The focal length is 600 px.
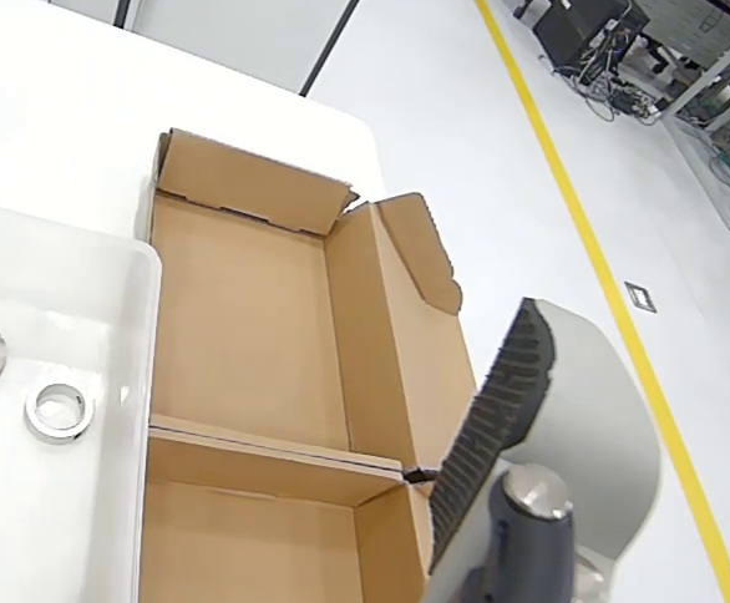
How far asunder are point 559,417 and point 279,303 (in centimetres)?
51.8

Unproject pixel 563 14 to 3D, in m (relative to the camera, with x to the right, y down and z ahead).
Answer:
(1.111, -1.661, 3.786)

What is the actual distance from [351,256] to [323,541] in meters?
0.297

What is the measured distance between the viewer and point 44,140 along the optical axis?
0.561m

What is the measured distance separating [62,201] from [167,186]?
4.22 inches

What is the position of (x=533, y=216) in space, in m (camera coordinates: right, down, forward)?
(0.626, -0.332, 2.537)

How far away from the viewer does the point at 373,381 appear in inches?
21.93

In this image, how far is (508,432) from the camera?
0.308ft

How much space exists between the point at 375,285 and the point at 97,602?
380mm

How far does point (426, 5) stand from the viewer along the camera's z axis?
3.396 metres

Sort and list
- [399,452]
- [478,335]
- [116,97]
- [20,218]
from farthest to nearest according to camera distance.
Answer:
[478,335] > [116,97] > [399,452] > [20,218]

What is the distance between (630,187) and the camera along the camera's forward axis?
319.7 cm

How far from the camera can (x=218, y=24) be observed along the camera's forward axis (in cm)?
104.4

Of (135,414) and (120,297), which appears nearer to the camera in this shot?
(135,414)

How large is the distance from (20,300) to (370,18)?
2885 mm

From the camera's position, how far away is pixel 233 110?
753 millimetres

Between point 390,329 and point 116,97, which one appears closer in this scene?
point 390,329

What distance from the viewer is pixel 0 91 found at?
0.572m

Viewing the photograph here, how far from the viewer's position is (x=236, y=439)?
40.6 cm

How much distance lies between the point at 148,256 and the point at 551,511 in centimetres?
39.3

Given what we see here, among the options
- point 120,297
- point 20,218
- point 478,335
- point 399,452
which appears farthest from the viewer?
point 478,335

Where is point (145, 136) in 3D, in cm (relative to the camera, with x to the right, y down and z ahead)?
(-24.9, -18.6, 64.0)

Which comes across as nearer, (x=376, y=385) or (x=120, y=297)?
(x=120, y=297)
